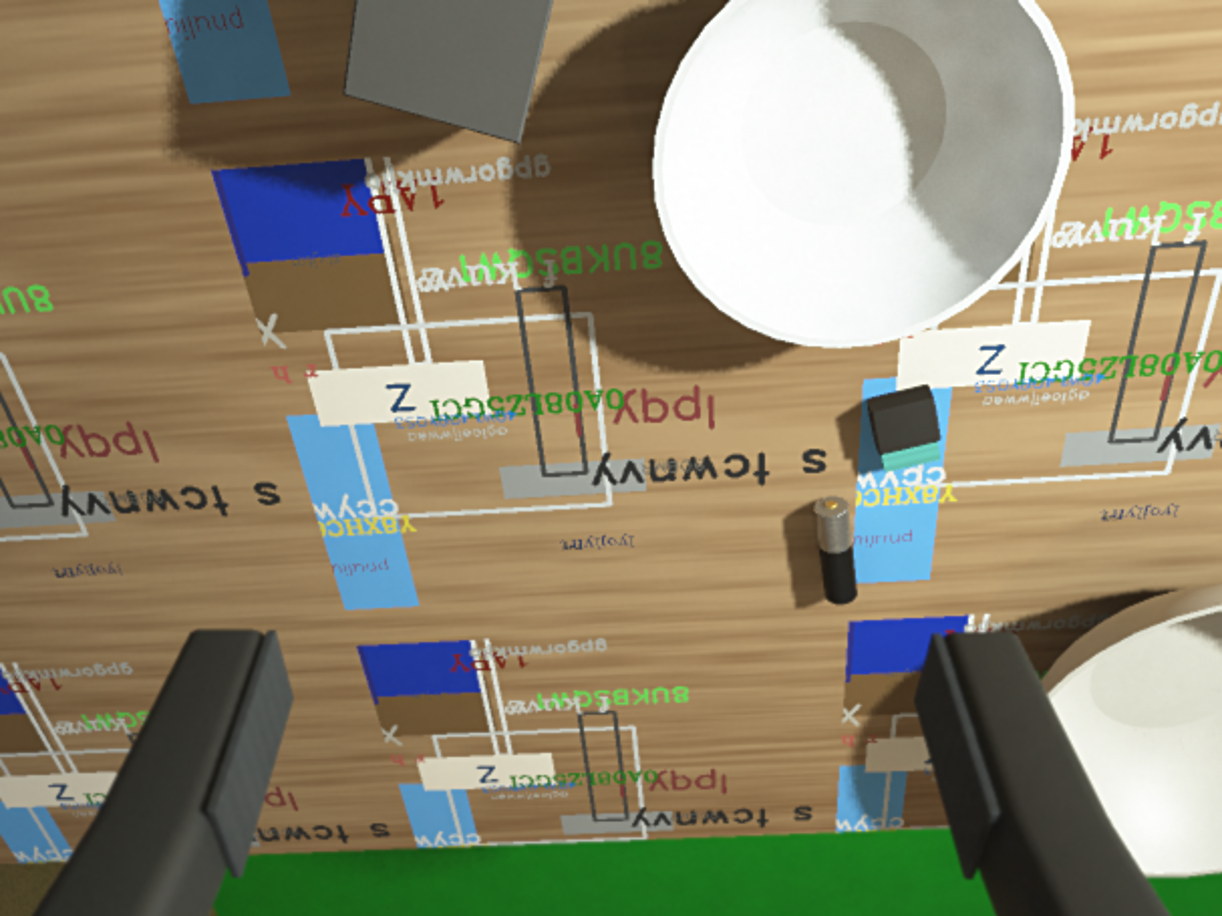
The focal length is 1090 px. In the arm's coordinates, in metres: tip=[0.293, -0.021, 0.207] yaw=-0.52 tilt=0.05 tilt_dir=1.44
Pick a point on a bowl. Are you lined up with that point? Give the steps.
Bowl: pixel (860, 160)
Spot straight below the gripper: (621, 44)
Gap right in the picture ≈ 0.082 m
Gap up in the picture ≈ -0.036 m
Picture right, in the arm's axes = (cos(yaw), sin(yaw)) = (cos(-0.52), sin(-0.52)) = (0.868, -0.497)
Picture up, in the arm's axes = (-sin(yaw), cos(yaw)) = (0.497, 0.868)
Move = gap right × picture right + gap up × picture up = 0.082 × (0.868, -0.497) + (-0.036) × (0.497, 0.868) = (0.053, -0.072) m
Goal = tip + move = (0.293, -0.021) + (0.053, -0.072) = (0.346, -0.093) m
Length of the move = √(0.053² + (-0.072)²) = 0.089 m
Lined up (within 0.02 m)? 0.089 ≥ 0.02, so no
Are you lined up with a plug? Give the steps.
Plug: pixel (904, 427)
Spot straight below the gripper: (621, 44)
Gap right in the picture ≈ 0.112 m
Gap up in the picture ≈ -0.140 m
Picture right, in the arm's axes = (cos(yaw), sin(yaw)) = (cos(-0.52), sin(-0.52)) = (0.868, -0.497)
Picture up, in the arm's axes = (-sin(yaw), cos(yaw)) = (0.497, 0.868)
Move = gap right × picture right + gap up × picture up = 0.112 × (0.868, -0.497) + (-0.140) × (0.497, 0.868) = (0.028, -0.177) m
Goal = tip + move = (0.293, -0.021) + (0.028, -0.177) = (0.321, -0.198) m
Length of the move = √(0.028² + (-0.177)²) = 0.179 m
Lined up (within 0.02 m)? 0.179 ≥ 0.02, so no
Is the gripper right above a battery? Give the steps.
Battery: pixel (836, 550)
Spot straight below the gripper: (621, 44)
Gap right in the picture ≈ 0.092 m
Gap up in the picture ≈ -0.199 m
Picture right, in the arm's axes = (cos(yaw), sin(yaw)) = (cos(-0.52), sin(-0.52)) = (0.868, -0.497)
Picture up, in the arm's axes = (-sin(yaw), cos(yaw)) = (0.497, 0.868)
Move = gap right × picture right + gap up × picture up = 0.092 × (0.868, -0.497) + (-0.199) × (0.497, 0.868) = (-0.019, -0.218) m
Goal = tip + move = (0.293, -0.021) + (-0.019, -0.218) = (0.274, -0.239) m
Length of the move = √((-0.019)² + (-0.218)²) = 0.219 m
Lined up (within 0.02 m)? 0.219 ≥ 0.02, so no
